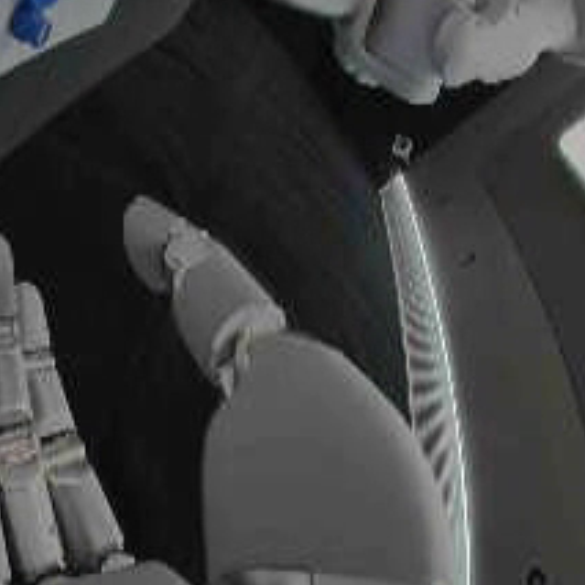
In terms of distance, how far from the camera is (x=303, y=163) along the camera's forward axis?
5.976 feet

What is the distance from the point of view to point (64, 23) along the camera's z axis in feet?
0.73

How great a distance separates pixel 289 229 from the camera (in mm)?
1474

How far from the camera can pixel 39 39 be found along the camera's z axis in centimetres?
16.3

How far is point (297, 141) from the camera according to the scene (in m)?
1.88
